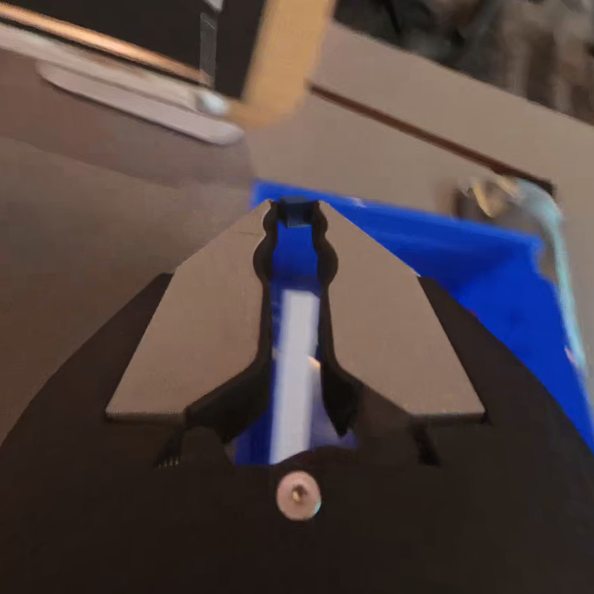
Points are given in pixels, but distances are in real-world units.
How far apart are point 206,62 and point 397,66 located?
340 millimetres

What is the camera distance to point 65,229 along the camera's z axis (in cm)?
31.5

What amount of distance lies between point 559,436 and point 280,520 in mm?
47

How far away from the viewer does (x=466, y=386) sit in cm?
7.2

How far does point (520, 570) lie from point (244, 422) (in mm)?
47

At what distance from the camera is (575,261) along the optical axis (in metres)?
0.406

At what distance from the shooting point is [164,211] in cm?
33.9

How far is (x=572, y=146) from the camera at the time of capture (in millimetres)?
489

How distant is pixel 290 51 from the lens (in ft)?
0.878

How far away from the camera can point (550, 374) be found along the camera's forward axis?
246 mm

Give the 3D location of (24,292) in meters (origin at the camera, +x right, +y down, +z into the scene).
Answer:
(-0.211, -0.006, 0.291)

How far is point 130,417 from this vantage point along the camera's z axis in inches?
2.64

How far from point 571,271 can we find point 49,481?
0.475 m

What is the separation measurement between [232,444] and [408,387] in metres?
0.236

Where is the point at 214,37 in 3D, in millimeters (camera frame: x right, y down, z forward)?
(-66, -204, 266)

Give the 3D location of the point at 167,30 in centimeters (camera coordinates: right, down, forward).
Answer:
(-10.3, -21.1, 26.6)

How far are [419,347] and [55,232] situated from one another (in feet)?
1.098

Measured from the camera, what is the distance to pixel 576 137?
1.633ft
